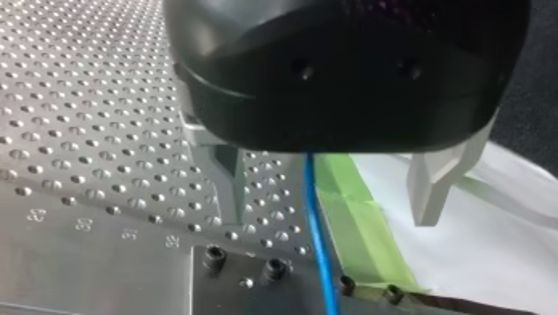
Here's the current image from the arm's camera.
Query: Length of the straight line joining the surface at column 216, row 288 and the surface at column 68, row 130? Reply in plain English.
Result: The segment joining the surface at column 216, row 288 and the surface at column 68, row 130 has a length of 14.2 centimeters.
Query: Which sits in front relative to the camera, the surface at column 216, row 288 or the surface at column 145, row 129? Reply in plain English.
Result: Between the surface at column 216, row 288 and the surface at column 145, row 129, the lens is nearest to the surface at column 216, row 288.
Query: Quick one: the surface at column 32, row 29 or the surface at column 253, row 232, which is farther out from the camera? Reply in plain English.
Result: Of the two, the surface at column 253, row 232 and the surface at column 32, row 29, the farther is the surface at column 32, row 29.
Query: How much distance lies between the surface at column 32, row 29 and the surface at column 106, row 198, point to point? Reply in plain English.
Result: Taking depth into account, the surface at column 32, row 29 and the surface at column 106, row 198 are 22.5 centimeters apart.
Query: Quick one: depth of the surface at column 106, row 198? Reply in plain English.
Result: The camera is separated from the surface at column 106, row 198 by 24.7 centimeters.
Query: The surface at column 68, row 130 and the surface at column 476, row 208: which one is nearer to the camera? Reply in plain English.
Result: Of the two, the surface at column 68, row 130 and the surface at column 476, row 208, the one nearest the camera is the surface at column 68, row 130.
